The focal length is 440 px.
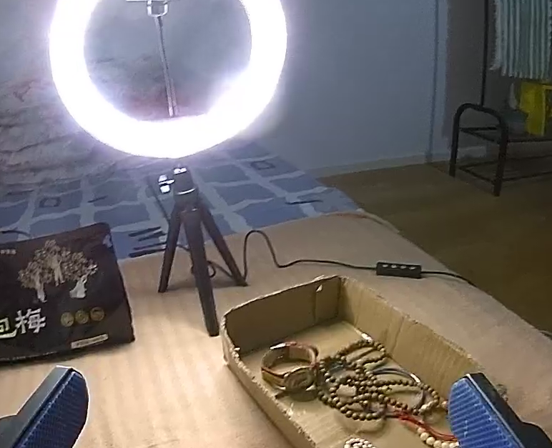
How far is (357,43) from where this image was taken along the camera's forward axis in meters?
1.95

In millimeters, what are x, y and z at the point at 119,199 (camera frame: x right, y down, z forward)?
(-380, -62, 1029)

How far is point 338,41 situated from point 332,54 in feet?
0.23

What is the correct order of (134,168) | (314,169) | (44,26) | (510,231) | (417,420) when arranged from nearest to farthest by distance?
1. (417,420)
2. (134,168)
3. (44,26)
4. (510,231)
5. (314,169)

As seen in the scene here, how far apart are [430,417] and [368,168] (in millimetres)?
1944

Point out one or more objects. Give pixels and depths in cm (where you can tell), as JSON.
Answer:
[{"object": "lit ring light", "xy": [169, 45]}, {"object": "small tripod", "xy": [199, 264], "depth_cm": 54.2}, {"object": "black snack bag", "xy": [34, 299], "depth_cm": 46.9}, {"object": "watch", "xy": [290, 366], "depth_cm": 45.9}]

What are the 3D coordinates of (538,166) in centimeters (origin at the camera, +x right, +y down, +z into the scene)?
(154.9, -35.9, 225.7)

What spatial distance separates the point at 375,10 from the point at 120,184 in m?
1.51

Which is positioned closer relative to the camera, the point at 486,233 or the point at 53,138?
the point at 53,138

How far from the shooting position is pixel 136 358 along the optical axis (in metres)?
0.49

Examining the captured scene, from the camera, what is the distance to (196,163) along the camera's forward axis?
4.198ft

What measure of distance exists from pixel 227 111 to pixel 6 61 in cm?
137.2

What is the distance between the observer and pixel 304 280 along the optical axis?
0.65 meters

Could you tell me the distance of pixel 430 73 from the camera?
7.111ft

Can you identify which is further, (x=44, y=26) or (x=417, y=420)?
(x=44, y=26)

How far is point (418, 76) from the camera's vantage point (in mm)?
2149

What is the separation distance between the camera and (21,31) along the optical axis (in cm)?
133.2

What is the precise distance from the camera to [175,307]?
0.59m
